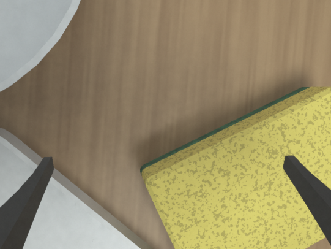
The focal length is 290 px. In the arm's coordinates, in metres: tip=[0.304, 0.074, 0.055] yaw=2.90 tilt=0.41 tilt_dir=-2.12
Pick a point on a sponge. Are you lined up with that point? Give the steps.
Sponge: pixel (249, 178)
Where the gripper would land: (152, 143)
Offset right in the picture ≈ 0.042 m
Offset up in the picture ≈ -0.013 m
Picture right, in the arm's axes = (cos(yaw), sin(yaw)) = (cos(2.90), sin(2.90)) = (-0.971, 0.239)
Picture up, in the arm's axes = (-sin(yaw), cos(yaw)) = (-0.239, -0.971)
Move = offset right × picture right + offset up × picture up = 0.042 × (-0.971, 0.239) + (-0.013) × (-0.239, -0.971) = (-0.038, 0.023) m
Target = tip + move = (0.304, 0.074) + (-0.038, 0.023) = (0.266, 0.097) m
Length of the move = √((-0.038)² + 0.023²) = 0.044 m
Lined up (within 0.02 m)? 0.044 ≥ 0.02, so no
